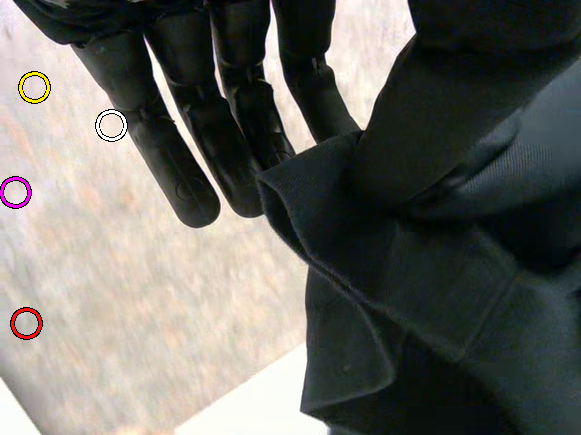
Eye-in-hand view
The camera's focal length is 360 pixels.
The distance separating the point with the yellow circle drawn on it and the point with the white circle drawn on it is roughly 13.4 cm.
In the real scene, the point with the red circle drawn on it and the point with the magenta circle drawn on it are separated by 22.4 cm, point to point.
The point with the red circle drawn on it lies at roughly 59.9 cm from the camera.
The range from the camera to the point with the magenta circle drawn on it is 59.6 cm.
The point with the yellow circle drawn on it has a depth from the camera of 60.0 cm.
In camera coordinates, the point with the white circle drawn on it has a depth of 62.5 cm.
